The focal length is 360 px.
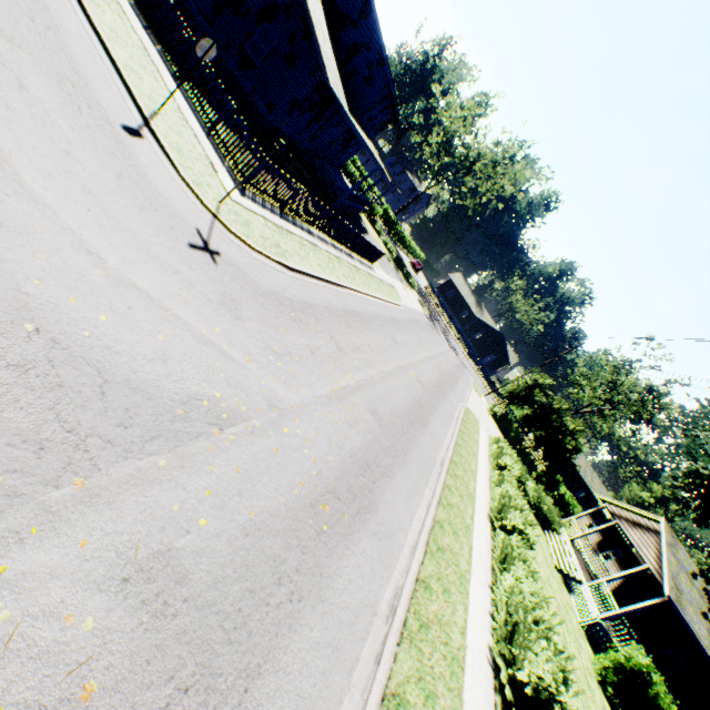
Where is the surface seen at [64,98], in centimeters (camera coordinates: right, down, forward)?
(-560, -495, 685)

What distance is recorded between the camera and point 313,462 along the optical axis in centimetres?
709

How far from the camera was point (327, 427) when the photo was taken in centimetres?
828

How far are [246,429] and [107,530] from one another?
8.46ft

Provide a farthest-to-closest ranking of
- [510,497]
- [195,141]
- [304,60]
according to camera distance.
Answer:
[304,60] → [510,497] → [195,141]

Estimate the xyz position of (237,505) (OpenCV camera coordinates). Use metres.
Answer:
(-1.66, 2.13, 5.04)

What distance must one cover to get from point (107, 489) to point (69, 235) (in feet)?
12.3

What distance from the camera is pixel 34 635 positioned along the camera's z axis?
2797 mm

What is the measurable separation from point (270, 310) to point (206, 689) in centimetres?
716

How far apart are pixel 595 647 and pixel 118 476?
25.2 metres

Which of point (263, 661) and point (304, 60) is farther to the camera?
point (304, 60)

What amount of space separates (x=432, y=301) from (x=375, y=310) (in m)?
39.2

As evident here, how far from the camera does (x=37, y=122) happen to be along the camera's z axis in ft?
19.2

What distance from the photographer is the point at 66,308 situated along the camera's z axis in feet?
14.7

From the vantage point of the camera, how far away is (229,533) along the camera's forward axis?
469 centimetres

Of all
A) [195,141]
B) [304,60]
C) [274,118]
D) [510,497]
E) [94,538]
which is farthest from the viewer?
[274,118]

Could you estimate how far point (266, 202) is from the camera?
1346cm

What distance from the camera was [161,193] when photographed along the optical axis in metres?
7.81

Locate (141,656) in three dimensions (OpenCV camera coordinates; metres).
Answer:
(-1.97, 2.77, 3.27)

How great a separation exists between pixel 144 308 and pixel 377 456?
6650 millimetres

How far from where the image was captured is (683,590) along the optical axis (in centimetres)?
1809

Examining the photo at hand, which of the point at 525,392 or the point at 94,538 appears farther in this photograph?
the point at 525,392

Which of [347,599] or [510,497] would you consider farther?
[510,497]
